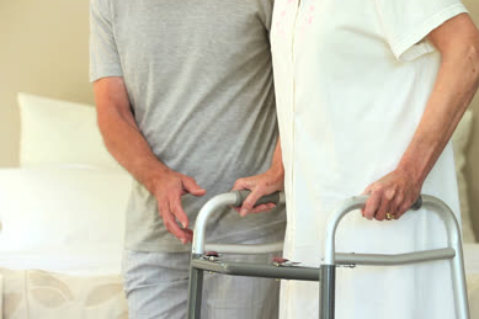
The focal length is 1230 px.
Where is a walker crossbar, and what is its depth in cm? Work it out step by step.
Location: (257, 270)
Edge pixels: (192, 264), (318, 275)
Size in the image = √((318 − 192)² + (275 − 264)²) = 126 px
Real size ≈ 23.0 cm
Distance = focal length × real size ÷ size in the image = 1230 × 23.0 ÷ 126 = 224.5 cm
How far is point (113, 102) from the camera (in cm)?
289.7
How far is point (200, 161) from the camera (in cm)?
281.0
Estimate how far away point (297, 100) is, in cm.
238.9
